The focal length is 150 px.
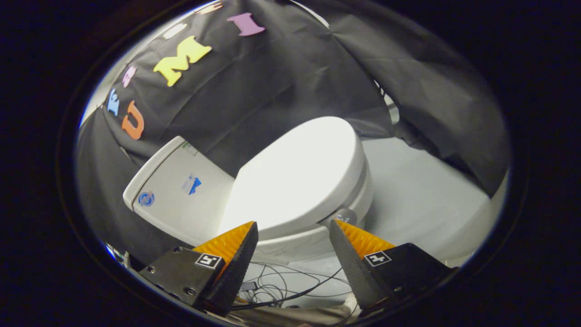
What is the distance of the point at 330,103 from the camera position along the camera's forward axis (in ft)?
2.907

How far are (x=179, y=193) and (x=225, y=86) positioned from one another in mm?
779

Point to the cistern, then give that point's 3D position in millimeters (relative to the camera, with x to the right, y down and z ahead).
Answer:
(174, 190), at (-388, 94, 346)

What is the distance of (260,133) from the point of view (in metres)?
1.020

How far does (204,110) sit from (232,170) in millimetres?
635

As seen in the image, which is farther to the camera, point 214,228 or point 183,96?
point 183,96

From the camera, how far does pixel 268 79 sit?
0.761 metres

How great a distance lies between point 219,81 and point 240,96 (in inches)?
7.98

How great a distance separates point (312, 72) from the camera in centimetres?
73.9

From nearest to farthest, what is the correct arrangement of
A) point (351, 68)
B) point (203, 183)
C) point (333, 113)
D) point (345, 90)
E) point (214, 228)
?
1. point (214, 228)
2. point (203, 183)
3. point (351, 68)
4. point (345, 90)
5. point (333, 113)

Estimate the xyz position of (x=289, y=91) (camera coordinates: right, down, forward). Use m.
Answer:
(-0.032, -0.556, 0.846)

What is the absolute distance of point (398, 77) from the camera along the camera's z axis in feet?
1.164

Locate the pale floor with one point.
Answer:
(422, 200)

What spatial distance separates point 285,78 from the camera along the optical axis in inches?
30.53

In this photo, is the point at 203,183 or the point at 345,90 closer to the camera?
the point at 203,183

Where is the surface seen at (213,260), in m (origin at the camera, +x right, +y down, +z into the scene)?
(-0.054, 0.072, 0.065)

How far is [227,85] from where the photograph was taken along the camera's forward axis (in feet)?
2.365

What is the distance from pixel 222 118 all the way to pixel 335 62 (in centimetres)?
83.9

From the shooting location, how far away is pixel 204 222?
14.66 inches
